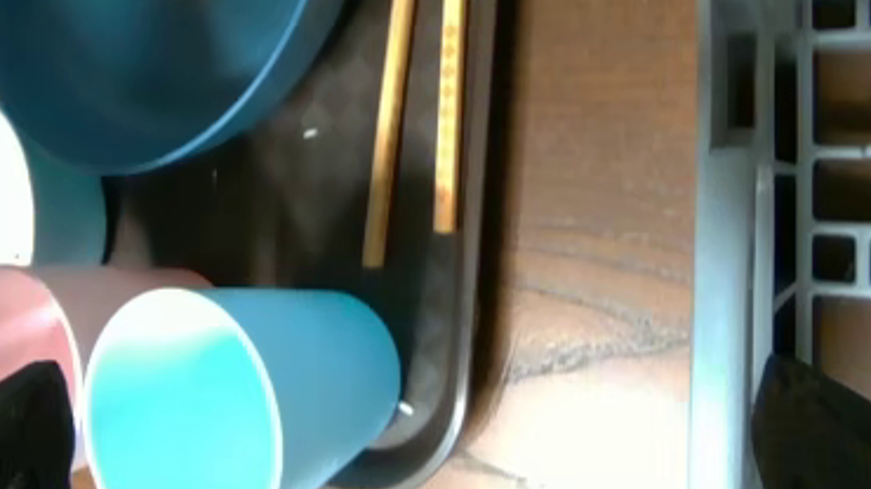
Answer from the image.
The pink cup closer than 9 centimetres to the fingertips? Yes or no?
no
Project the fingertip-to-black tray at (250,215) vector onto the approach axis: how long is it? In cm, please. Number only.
20.1
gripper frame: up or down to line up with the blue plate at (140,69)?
down
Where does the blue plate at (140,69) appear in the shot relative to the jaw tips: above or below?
above
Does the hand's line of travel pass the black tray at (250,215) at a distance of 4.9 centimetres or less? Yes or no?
no
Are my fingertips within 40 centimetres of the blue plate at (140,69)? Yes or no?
yes
